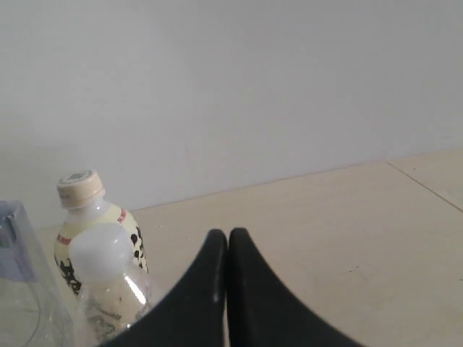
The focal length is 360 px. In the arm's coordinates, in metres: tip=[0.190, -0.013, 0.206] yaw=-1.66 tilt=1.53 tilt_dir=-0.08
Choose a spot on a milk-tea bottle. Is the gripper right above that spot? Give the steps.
Milk-tea bottle: at (90, 217)
Spot straight below the gripper: below the image
Gap right in the image ≈ -0.110 m
Gap up in the image ≈ 0.127 m
Image right, in the arm's axes = (cos(yaw), sin(yaw)) = (cos(-1.66), sin(-1.66)) = (-0.089, -0.996)
Image up, in the arm's axes = (-sin(yaw), cos(yaw)) = (0.996, -0.089)
Move = gap right * image right + gap up * image up = -0.110 * (-0.089, -0.996) + 0.127 * (0.996, -0.089) = (0.136, 0.098) m
Target = tip + move = (0.190, -0.013) + (0.136, 0.098) = (0.326, 0.085) m
Length of the move = sqrt(0.136^2 + 0.098^2) = 0.168 m
Lined up (within 0.02 m)? 0.168 >= 0.02, so no
